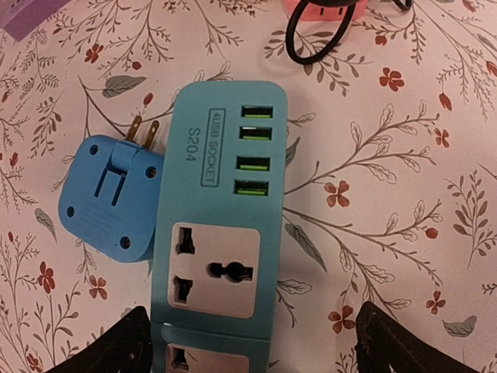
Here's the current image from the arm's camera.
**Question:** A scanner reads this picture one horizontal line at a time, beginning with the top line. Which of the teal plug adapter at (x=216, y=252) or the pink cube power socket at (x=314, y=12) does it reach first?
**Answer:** the pink cube power socket

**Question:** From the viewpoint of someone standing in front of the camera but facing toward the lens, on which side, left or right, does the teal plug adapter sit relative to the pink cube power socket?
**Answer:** right

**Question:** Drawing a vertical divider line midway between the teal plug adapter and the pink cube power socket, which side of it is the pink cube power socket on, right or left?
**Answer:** right

